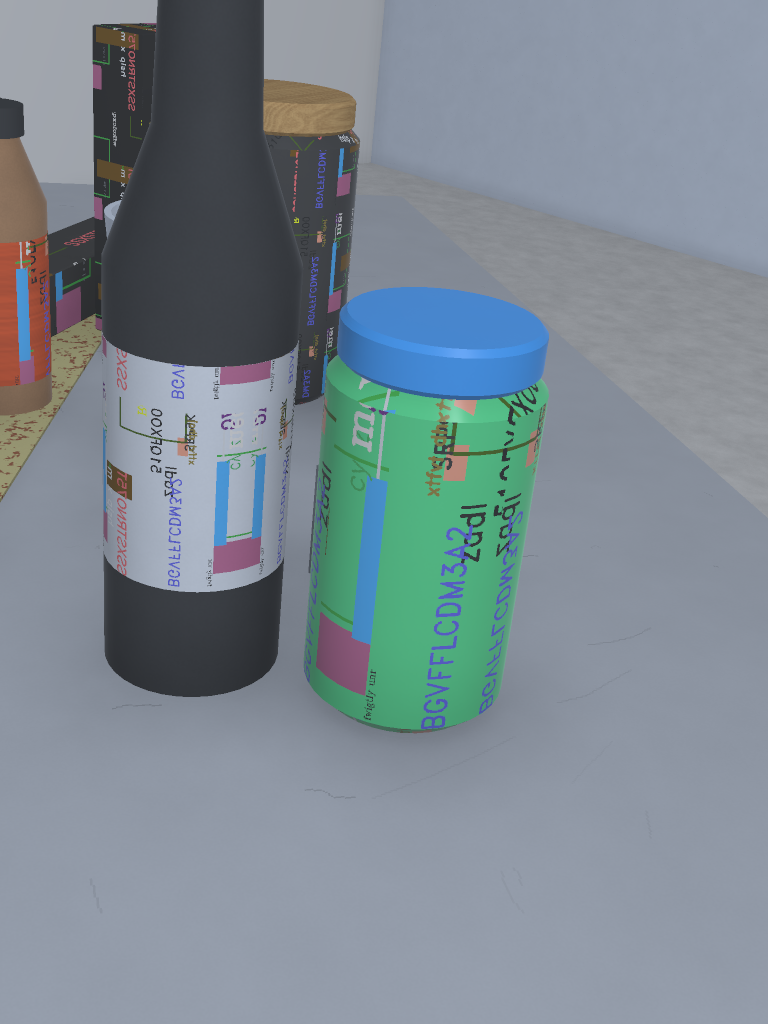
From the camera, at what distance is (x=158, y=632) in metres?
0.394

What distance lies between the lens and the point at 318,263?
60.7 centimetres

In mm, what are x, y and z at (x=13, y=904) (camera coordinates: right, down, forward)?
(-95, 101, 317)

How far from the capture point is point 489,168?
4191mm

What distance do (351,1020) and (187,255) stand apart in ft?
0.669

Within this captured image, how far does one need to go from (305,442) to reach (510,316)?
24.4cm

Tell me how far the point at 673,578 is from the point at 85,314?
39.4 cm

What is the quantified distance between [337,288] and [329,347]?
1.22 inches

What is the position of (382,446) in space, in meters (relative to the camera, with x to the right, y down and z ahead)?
(0.000, -0.019, 0.351)

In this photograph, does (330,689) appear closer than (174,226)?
No

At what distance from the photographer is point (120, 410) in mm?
368

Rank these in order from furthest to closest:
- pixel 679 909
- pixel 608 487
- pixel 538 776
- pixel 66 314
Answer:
pixel 66 314 > pixel 608 487 > pixel 538 776 > pixel 679 909

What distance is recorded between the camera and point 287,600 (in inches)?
18.32

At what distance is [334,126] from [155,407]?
0.275 metres

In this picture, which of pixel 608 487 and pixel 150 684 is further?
pixel 608 487

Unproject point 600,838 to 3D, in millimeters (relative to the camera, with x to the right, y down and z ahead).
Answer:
(63, 96, 361)

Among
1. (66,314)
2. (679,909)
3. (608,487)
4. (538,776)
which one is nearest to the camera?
(679,909)

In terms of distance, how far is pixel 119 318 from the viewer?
1.168 feet

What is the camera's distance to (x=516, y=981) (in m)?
0.310

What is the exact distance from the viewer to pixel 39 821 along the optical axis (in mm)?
345

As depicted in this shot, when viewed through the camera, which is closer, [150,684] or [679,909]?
[679,909]

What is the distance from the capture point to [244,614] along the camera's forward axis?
15.68 inches

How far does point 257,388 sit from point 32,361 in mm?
261
